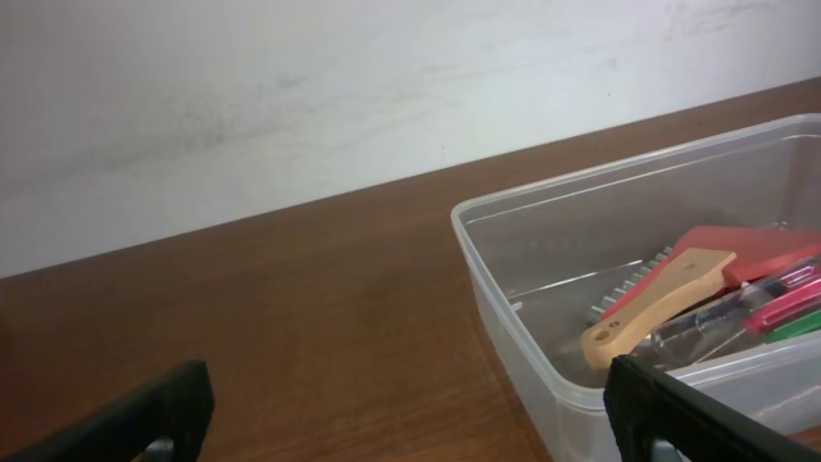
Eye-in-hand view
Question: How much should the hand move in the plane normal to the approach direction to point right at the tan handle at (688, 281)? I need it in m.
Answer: Right: 0.191 metres, then down: 0.084 metres.

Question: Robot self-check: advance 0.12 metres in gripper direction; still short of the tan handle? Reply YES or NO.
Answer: YES.

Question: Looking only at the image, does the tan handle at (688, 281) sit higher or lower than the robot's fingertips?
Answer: Higher.

